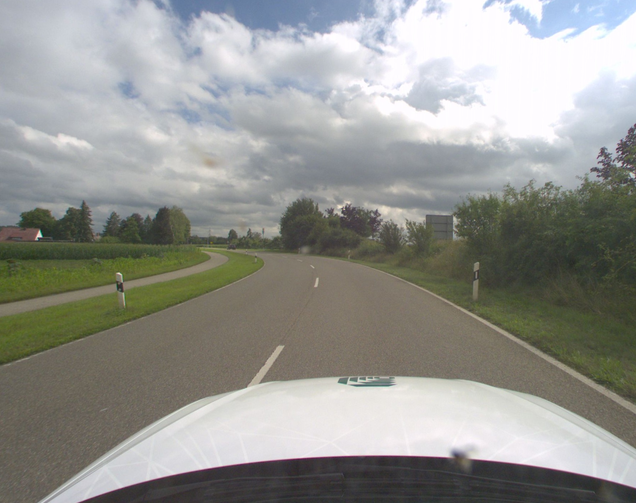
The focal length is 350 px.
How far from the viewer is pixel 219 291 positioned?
13543 mm

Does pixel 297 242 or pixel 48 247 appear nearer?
pixel 48 247

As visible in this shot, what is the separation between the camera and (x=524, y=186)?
38.9ft

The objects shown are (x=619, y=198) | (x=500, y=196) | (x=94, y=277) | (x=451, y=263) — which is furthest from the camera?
(x=94, y=277)

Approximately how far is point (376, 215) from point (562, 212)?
44062 millimetres

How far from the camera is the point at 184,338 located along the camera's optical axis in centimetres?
657

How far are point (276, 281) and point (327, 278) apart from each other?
2.38 m

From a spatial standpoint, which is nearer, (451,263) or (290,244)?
(451,263)

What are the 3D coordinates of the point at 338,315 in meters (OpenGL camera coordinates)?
(0.51, -1.42, -7.88)

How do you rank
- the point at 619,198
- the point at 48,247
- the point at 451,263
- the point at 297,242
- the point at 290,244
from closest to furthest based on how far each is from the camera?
the point at 619,198 → the point at 451,263 → the point at 48,247 → the point at 297,242 → the point at 290,244

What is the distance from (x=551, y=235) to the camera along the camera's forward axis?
976 centimetres

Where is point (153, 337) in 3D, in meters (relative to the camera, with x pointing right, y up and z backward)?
(-2.90, -1.53, -6.74)

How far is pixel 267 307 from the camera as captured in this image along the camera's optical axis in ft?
30.9

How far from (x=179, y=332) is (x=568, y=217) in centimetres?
1018

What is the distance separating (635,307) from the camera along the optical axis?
19.8 ft

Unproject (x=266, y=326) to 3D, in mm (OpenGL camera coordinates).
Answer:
(-965, -1467, -7146)

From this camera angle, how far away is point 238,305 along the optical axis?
10.1 metres

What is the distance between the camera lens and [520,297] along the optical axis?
927cm

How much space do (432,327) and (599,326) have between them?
3084 mm

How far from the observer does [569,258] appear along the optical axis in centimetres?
887

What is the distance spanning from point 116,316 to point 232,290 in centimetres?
523

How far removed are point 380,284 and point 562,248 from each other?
21.6 feet

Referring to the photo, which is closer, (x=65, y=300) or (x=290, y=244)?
(x=65, y=300)
